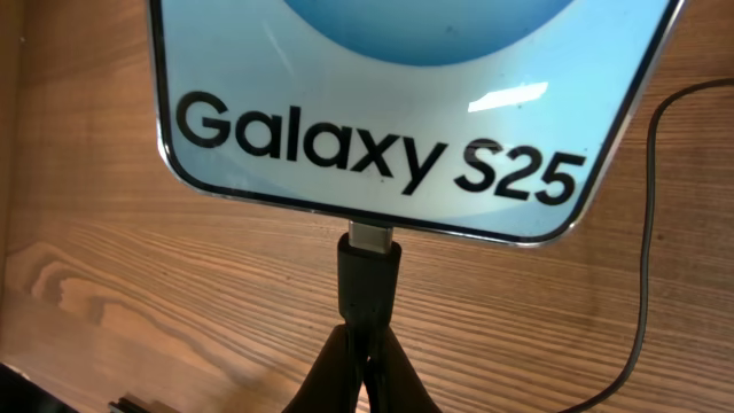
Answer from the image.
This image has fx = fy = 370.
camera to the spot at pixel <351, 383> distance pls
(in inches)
3.0
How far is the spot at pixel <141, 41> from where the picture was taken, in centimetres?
52.4
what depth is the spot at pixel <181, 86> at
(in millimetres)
61
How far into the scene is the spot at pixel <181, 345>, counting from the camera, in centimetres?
45.9
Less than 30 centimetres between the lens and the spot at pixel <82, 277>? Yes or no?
No
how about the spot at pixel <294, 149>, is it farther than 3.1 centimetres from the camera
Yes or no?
Yes
